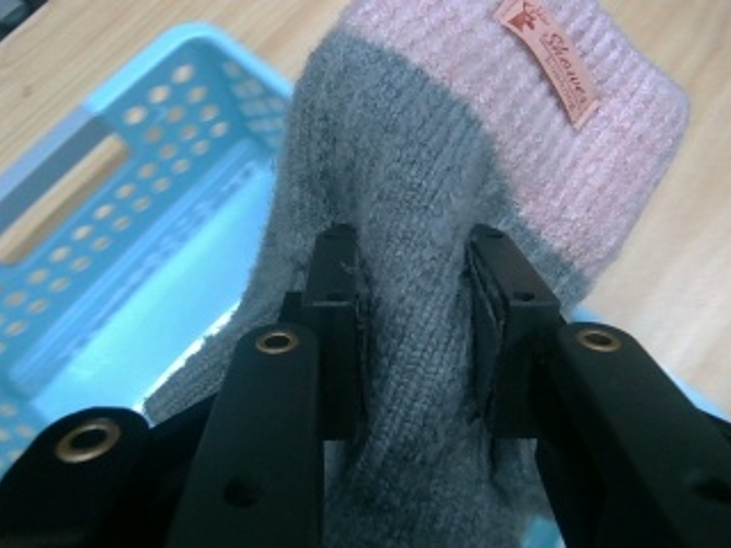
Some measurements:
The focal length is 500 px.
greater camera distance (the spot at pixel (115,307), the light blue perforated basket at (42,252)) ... The spot at pixel (115,307).
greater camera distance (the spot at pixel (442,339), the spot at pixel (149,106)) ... The spot at pixel (149,106).
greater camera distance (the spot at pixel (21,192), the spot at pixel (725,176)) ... The spot at pixel (725,176).
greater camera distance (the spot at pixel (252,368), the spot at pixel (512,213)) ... The spot at pixel (512,213).
